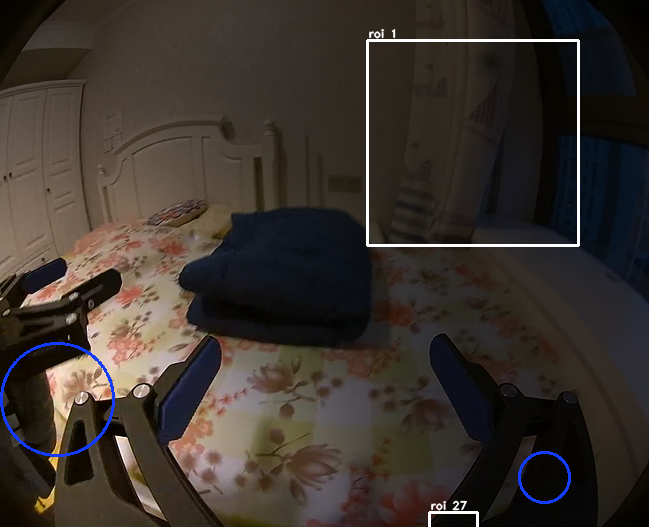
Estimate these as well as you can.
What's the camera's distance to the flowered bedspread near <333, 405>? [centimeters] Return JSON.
{"estimate_cm": 23.9}
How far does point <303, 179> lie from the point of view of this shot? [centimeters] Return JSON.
{"estimate_cm": 128.6}
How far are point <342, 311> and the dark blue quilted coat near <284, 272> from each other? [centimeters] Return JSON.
{"estimate_cm": 8.4}
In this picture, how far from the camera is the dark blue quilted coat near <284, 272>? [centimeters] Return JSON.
{"estimate_cm": 29.9}
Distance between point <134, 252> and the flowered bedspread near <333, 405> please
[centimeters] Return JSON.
{"estimate_cm": 61.3}
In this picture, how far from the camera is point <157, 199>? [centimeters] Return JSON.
{"estimate_cm": 135.0}
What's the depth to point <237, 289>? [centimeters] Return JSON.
{"estimate_cm": 28.9}
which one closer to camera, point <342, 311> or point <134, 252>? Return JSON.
{"estimate": "point <342, 311>"}
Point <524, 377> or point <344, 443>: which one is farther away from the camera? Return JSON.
{"estimate": "point <524, 377>"}
